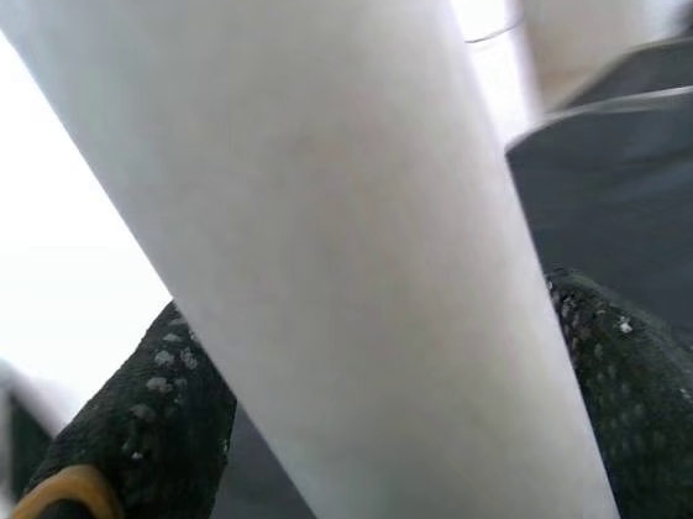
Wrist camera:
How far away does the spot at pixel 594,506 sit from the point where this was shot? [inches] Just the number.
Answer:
2.4
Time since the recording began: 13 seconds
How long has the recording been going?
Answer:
The recording has been going for 13 seconds.
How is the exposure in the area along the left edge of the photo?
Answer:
Very bright and washed out
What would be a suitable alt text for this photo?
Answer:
A pale, smooth cylinder-like object fills the middle of a wrist-camera view, with dark textured gripper fingers on either side.
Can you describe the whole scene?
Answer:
A large, smooth, off-white object runs diagonally through the middle of the view, between two black textured gripper fingers. Blurry dark grey shapes sit on the right, while the left side is mostly bright white. A small curved orange-tan piece shows at the lower left.
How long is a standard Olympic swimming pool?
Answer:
50 metres
